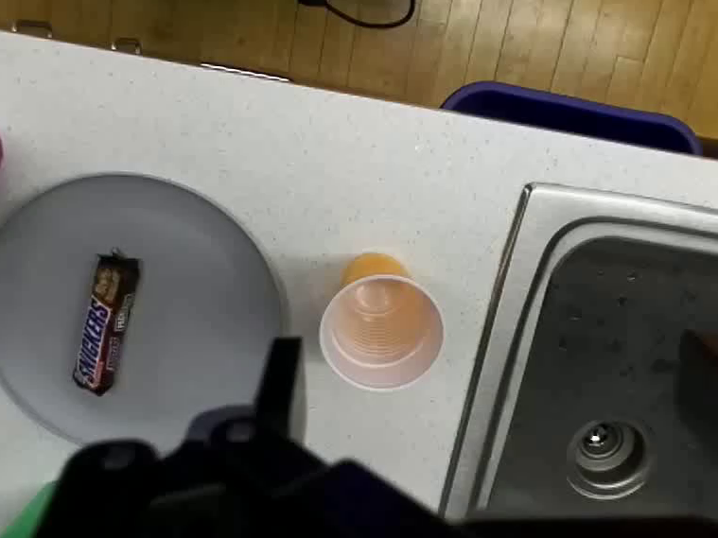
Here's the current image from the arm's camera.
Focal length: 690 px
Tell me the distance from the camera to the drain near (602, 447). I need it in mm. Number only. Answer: 683
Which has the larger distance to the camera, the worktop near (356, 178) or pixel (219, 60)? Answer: pixel (219, 60)
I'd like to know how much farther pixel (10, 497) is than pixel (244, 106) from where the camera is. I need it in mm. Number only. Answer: 101
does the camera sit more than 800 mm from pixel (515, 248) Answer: no
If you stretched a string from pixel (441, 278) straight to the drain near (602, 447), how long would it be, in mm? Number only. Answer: 250
